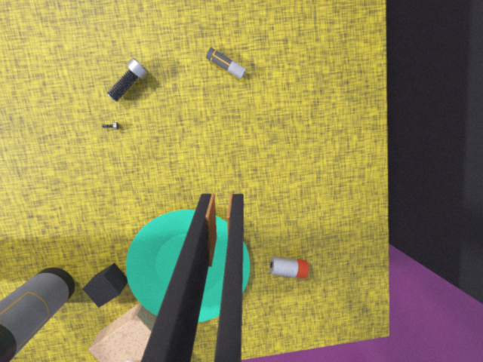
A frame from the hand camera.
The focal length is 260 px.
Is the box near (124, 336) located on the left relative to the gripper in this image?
yes
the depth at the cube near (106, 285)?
33.0cm
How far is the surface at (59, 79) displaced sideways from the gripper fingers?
left 22.1cm
